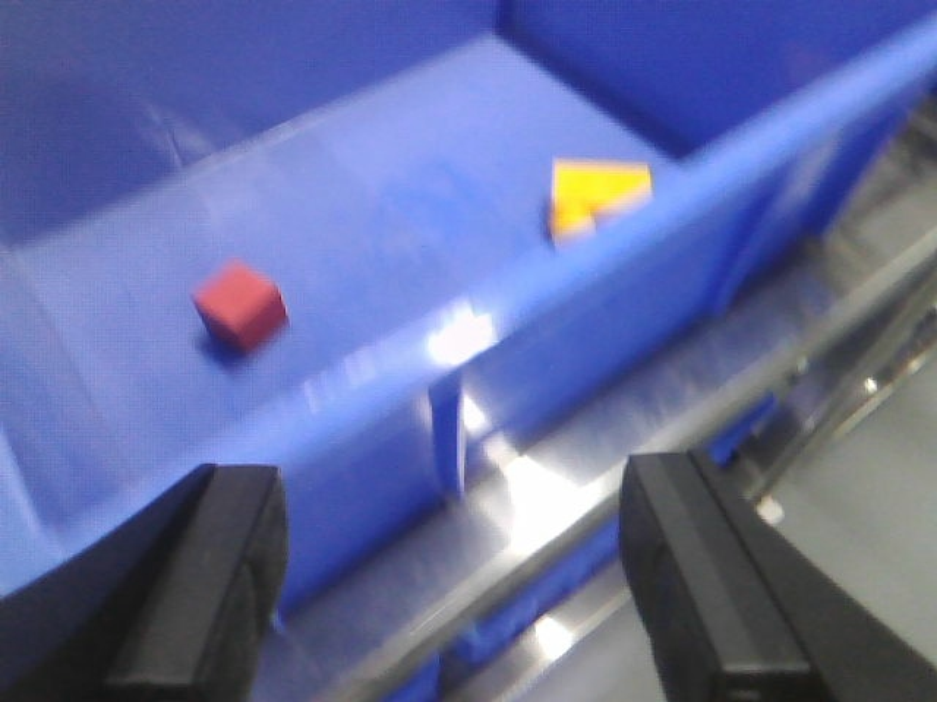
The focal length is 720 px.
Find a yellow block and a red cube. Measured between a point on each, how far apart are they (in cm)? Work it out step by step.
Yellow block: at (595, 193), depth ≈ 45.9 cm
Red cube: at (239, 306), depth ≈ 40.7 cm
Gap across the image ≈ 22.3 cm
Depth gap = 45.9 − 40.7 = 5.2 cm
Straight-line distance = √(gap across the image² + depth gap²) = √(22.3² + 5.2²) = 22.9 cm
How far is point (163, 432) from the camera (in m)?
0.40
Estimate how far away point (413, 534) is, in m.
0.35
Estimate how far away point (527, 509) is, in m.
0.36
